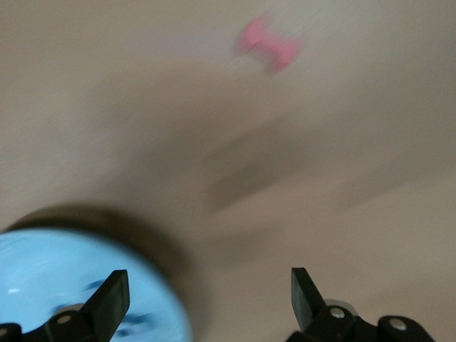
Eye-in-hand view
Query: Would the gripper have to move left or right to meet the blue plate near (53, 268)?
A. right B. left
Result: B. left
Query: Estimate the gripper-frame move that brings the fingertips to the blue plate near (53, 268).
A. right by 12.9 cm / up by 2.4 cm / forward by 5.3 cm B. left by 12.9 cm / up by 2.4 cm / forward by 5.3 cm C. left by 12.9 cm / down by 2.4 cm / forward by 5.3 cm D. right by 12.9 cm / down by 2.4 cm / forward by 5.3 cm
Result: C. left by 12.9 cm / down by 2.4 cm / forward by 5.3 cm
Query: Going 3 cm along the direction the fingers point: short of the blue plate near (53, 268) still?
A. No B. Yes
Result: B. Yes
